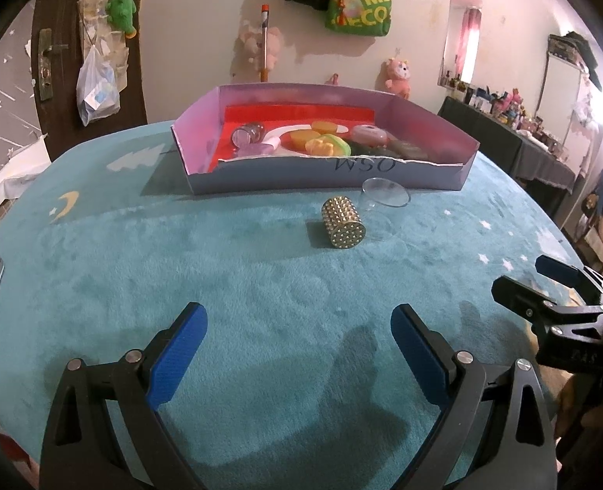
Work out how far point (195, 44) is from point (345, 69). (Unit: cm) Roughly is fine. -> ~81 cm
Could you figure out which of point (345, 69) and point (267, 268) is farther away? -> Point (345, 69) sits farther back.
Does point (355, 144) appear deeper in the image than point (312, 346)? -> Yes
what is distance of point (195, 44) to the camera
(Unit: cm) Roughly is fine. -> It's roughly 80 cm from the lens.
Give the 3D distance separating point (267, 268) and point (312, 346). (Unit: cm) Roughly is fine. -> approx 6 cm
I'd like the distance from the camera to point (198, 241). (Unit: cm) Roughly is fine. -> Its depth is about 16 cm.
